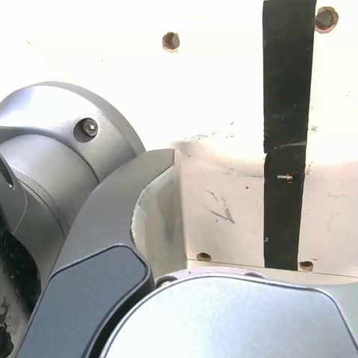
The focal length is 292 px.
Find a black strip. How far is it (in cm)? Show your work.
Location: (288, 134)
Endpoints: (264, 135), (306, 135)
Size in pixels = 306 − 264 = 42 px
Real size ≈ 2.0 cm
Depth = focal length × real size / size in pixels = 292 × 2.0 / 42 = 13.9 cm
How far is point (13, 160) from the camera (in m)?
0.13
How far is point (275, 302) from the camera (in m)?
0.05
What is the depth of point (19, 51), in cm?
15.6
